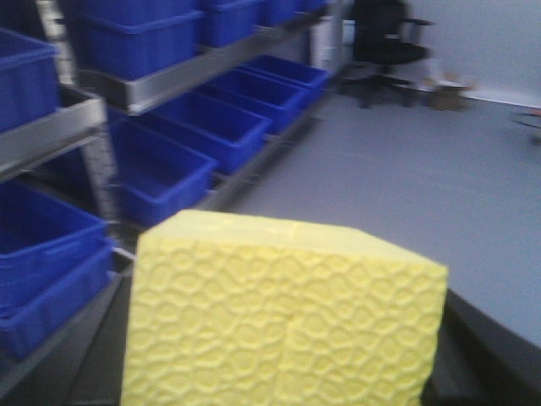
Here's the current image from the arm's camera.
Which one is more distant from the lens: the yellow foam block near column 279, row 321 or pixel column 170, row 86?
Pixel column 170, row 86
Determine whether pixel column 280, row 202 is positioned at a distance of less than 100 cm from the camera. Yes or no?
No
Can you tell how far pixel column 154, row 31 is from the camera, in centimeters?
Around 124.3 cm
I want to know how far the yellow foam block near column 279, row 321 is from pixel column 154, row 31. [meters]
Around 1.306 m
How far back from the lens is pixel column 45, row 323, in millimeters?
Around 1035 mm
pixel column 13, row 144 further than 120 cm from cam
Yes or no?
No
